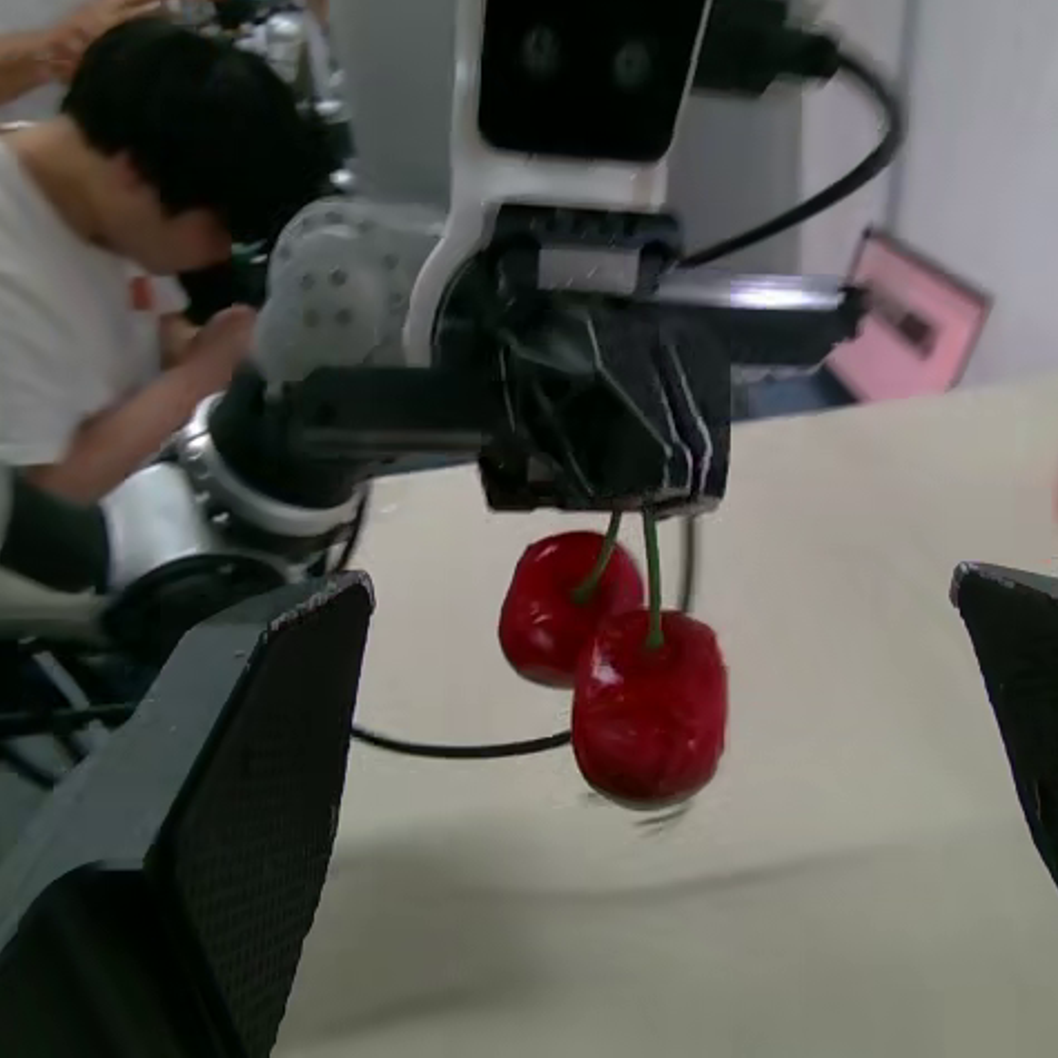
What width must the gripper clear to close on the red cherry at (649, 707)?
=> 0.021 m.
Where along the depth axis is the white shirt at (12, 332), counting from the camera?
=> 0.820 m.
